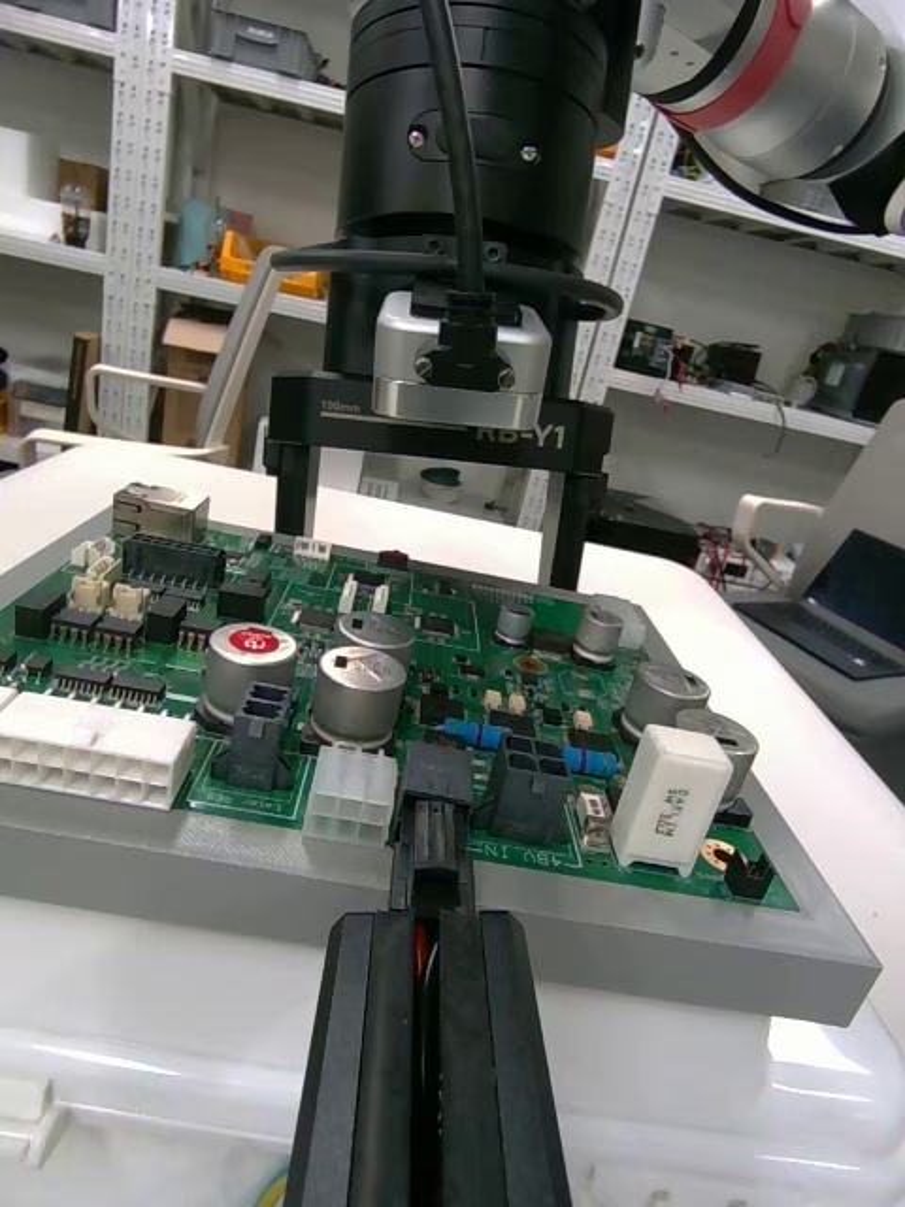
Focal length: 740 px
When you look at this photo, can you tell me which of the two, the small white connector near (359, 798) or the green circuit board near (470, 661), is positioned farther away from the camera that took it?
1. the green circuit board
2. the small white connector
1.

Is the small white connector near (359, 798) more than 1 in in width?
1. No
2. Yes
1.

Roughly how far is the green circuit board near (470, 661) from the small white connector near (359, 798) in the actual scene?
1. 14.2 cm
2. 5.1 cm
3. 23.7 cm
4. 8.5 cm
4.

